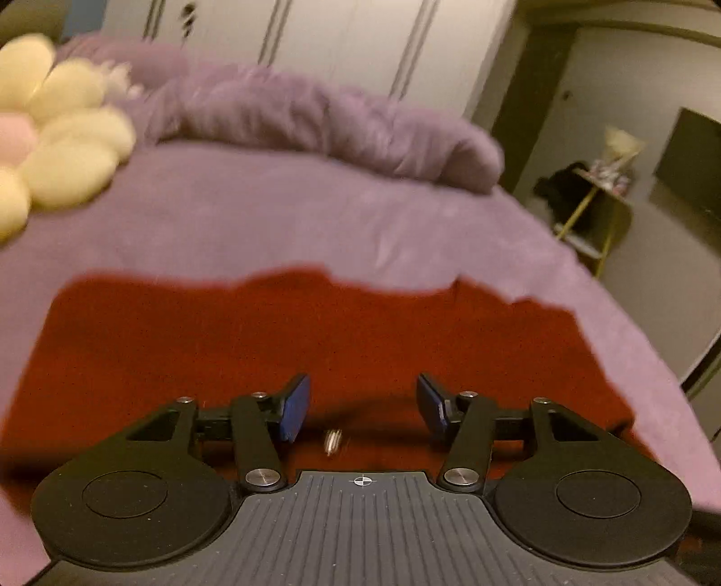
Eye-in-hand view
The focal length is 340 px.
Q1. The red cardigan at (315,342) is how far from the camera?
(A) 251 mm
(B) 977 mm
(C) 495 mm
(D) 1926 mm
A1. (A)

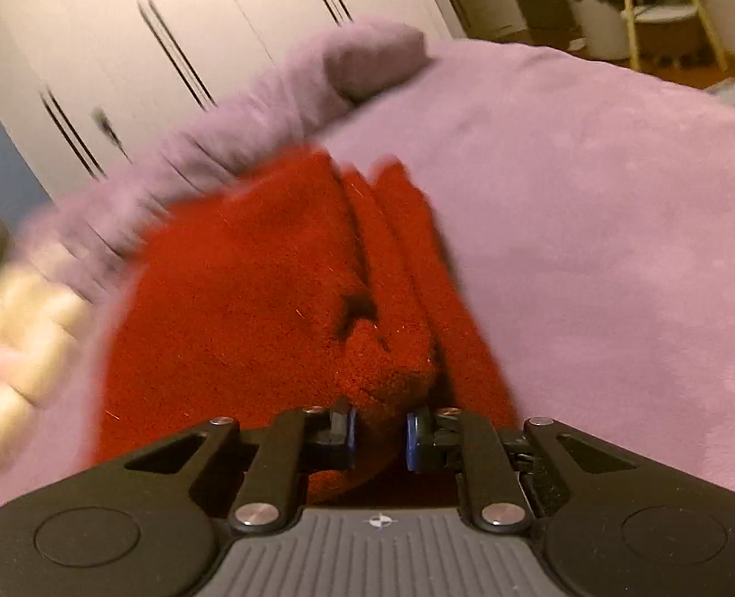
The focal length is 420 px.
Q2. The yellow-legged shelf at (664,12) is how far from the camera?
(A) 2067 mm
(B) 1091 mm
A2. (B)

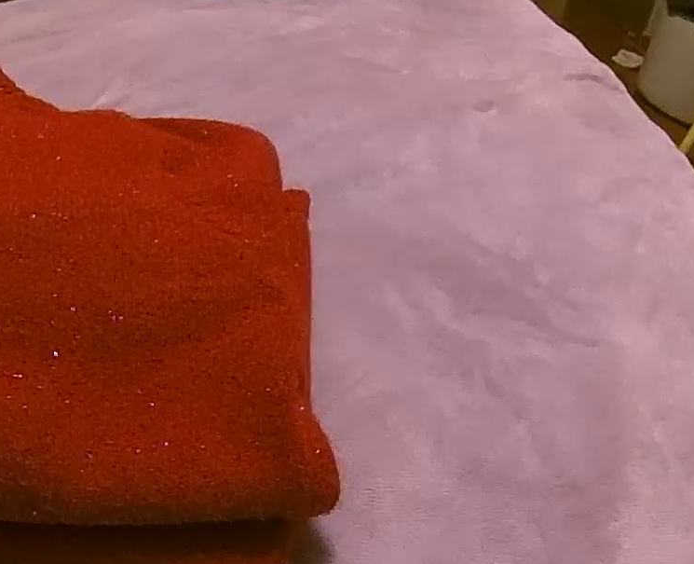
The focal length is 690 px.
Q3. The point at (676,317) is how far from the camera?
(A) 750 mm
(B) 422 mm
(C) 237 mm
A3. (B)

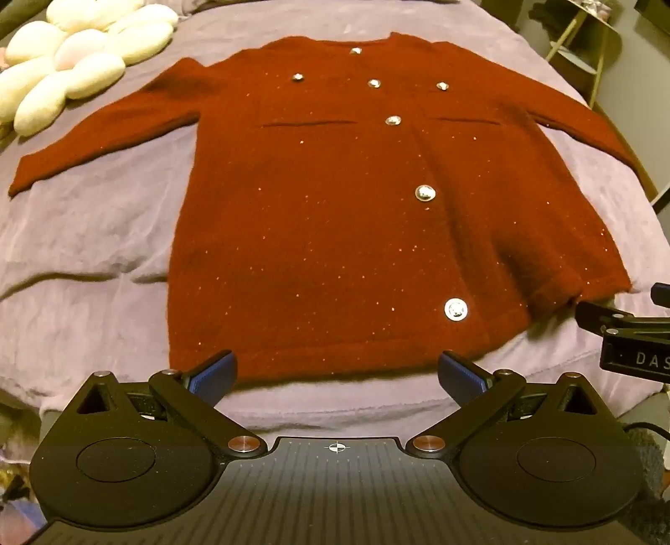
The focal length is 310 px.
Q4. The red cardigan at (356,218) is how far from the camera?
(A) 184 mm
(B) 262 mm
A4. (B)

